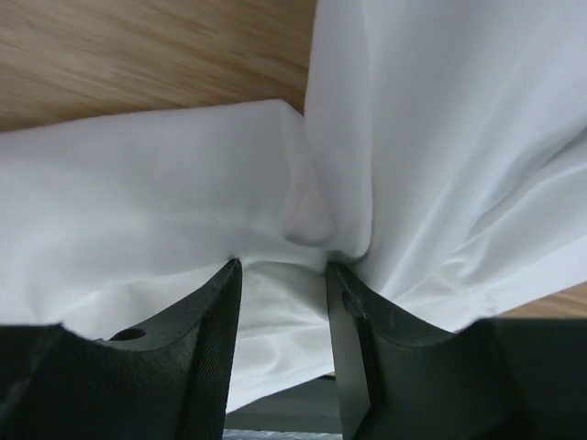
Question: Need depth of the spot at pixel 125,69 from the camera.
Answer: The camera is 3.7 inches from the spot at pixel 125,69.

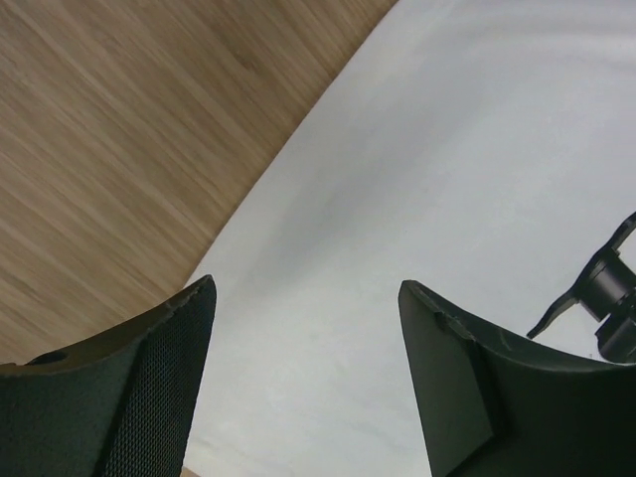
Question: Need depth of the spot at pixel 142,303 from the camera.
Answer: The camera is 8.5 inches from the spot at pixel 142,303.

